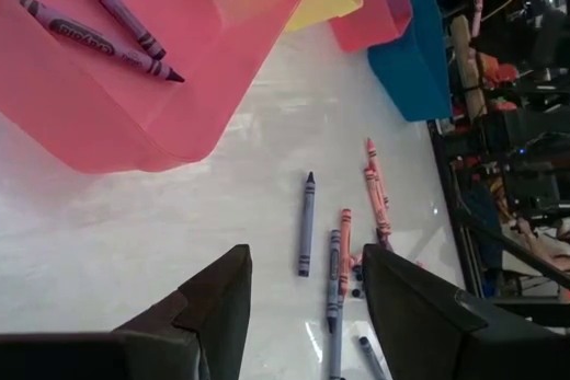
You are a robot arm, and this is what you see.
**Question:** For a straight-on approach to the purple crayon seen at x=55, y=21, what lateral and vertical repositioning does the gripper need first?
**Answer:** Left: 105 millimeters / up: 76 millimeters

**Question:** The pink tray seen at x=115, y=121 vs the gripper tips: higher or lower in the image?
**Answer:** Higher

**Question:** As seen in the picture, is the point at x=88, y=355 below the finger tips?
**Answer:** Yes

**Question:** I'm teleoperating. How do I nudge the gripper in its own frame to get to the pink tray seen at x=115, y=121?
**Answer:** Left: 61 millimeters / up: 41 millimeters / forward: 18 millimeters

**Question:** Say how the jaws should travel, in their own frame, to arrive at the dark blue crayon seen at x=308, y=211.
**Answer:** Right: 19 millimeters / down: 58 millimeters / forward: 188 millimeters

